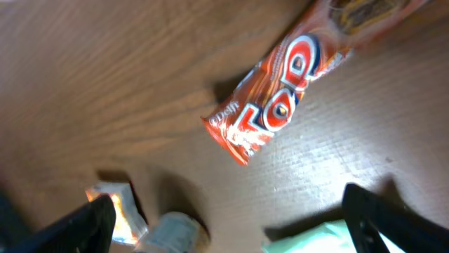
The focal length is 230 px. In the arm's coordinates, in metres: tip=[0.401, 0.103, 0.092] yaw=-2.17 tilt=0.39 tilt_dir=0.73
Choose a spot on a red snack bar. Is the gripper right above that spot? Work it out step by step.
Red snack bar: pixel (289, 62)
Spot straight below the gripper: (261, 143)
Offset right in the image: about 0.012 m
Offset up in the image: about 0.054 m
Image right, in the arm's axes = (cos(yaw), sin(yaw)) = (cos(-2.17), sin(-2.17)) = (-0.564, -0.826)
Image up, in the arm's axes = (-sin(yaw), cos(yaw)) = (0.826, -0.564)
Move = offset right * image right + offset up * image up = 0.012 * (-0.564, -0.826) + 0.054 * (0.826, -0.564) = (0.038, -0.040) m
Target = tip + move = (0.401, 0.103) + (0.038, -0.040) = (0.439, 0.063) m
Distance to move = sqrt(0.038^2 + (-0.040)^2) = 0.055 m
Lined up (within 0.02 m)? 0.055 >= 0.02, so no
